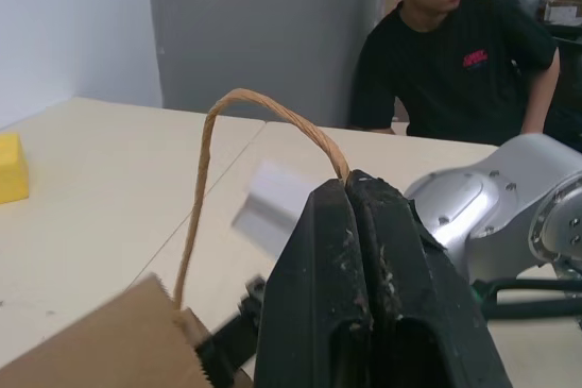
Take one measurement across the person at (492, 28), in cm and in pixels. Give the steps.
True size ≈ 38.9 cm
Opposite edges: (388, 14), (552, 37)
Apparent size = sqrt((552 - 388)^2 + (37 - 14)^2) = 166 px
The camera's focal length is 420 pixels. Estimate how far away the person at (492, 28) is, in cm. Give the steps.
Depth = focal length * true size / apparent size = 420 * 38.9 / 166 = 98.4 cm
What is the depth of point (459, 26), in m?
0.964
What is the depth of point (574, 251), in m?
0.204
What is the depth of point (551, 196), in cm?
18.8
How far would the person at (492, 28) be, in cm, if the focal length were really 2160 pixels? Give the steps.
Depth = focal length * true size / apparent size = 2160 * 38.9 / 166 = 506.2 cm
